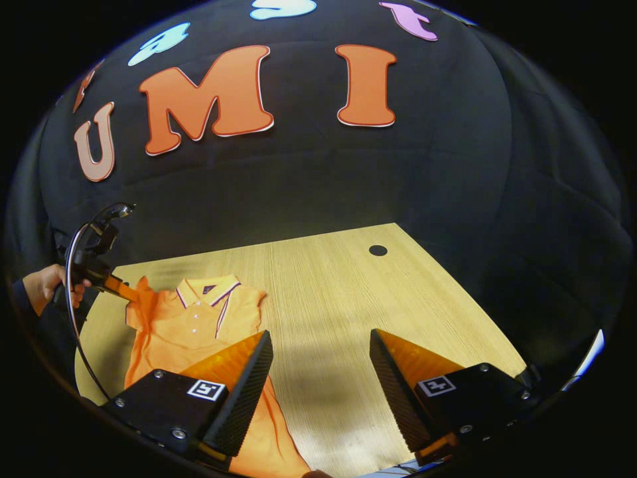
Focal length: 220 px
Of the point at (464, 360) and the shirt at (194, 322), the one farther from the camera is the shirt at (194, 322).
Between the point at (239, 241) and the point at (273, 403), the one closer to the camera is the point at (273, 403).
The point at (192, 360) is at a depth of 10.4 inches.
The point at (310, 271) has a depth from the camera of 20.1 inches.
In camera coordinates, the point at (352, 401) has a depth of 8.4 inches.
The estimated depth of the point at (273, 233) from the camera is 25.2 inches.
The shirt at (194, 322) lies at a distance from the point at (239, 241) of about 13.3 inches.
